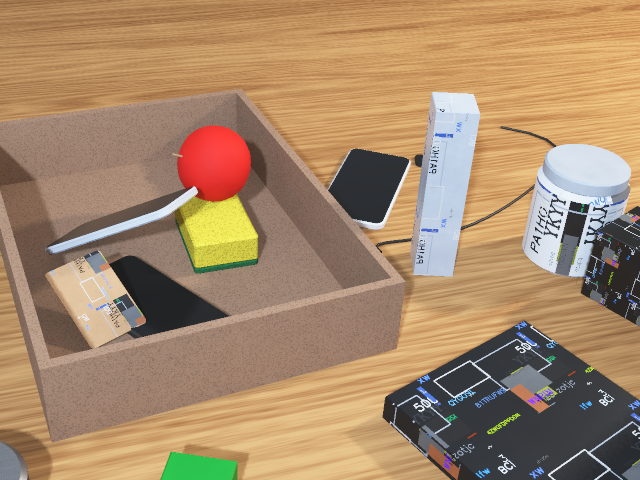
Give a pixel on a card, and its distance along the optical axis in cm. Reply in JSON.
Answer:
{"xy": [95, 299], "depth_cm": 78.0}

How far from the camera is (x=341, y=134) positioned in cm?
111.8

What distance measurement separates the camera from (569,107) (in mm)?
1220

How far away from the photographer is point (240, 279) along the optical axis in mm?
852

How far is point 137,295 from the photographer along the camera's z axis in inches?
31.89

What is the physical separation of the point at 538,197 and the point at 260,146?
0.312 meters

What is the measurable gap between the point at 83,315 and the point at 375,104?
568 mm

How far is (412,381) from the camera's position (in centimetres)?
75.2

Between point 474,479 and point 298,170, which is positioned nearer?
point 474,479

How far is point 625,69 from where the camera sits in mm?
1343

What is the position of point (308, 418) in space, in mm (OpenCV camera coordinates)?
(-9, 143, 710)

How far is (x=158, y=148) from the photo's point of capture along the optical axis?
40.36 inches

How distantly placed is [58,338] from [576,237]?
0.491m

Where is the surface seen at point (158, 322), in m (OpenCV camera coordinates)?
(-0.143, 0.073, 0.780)

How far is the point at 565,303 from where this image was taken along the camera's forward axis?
0.853m

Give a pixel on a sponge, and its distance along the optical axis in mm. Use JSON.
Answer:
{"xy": [217, 234], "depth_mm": 852}

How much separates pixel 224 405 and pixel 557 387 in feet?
0.892

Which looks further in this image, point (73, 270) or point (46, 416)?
point (73, 270)

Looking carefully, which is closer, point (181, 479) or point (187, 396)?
point (181, 479)
